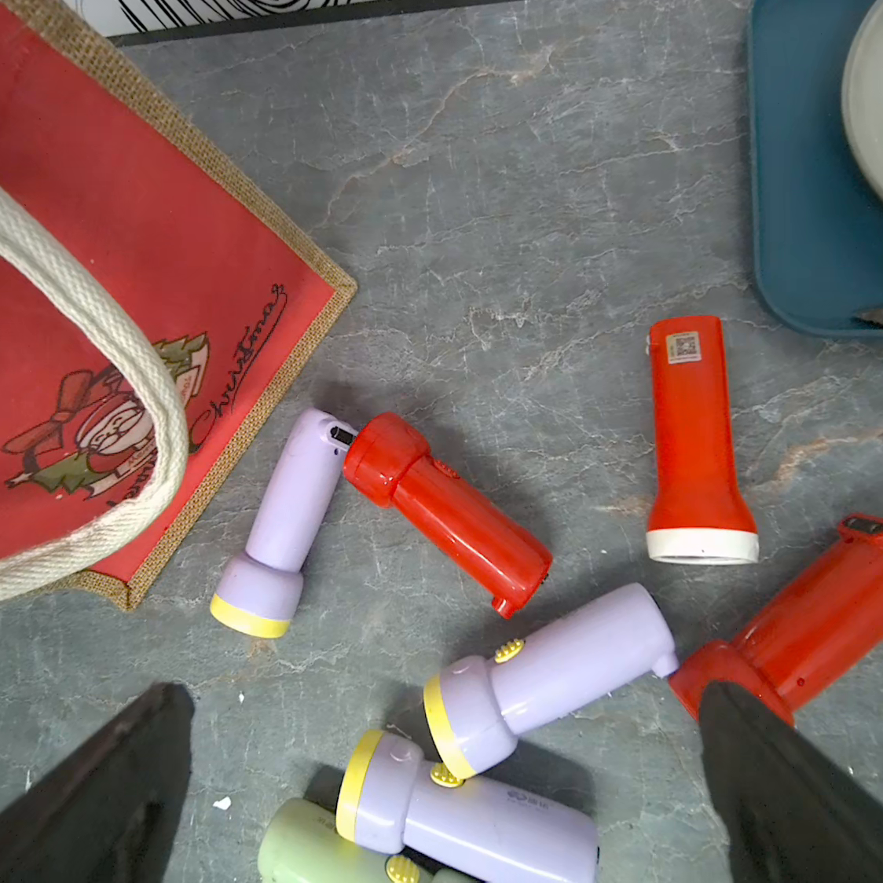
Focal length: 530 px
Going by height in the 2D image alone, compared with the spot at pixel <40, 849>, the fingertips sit higher.
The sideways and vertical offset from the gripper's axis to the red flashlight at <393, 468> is 32 millimetres left and 65 millimetres down.
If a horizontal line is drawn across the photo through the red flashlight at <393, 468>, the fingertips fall below it.
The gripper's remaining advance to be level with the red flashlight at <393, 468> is 178 millimetres.
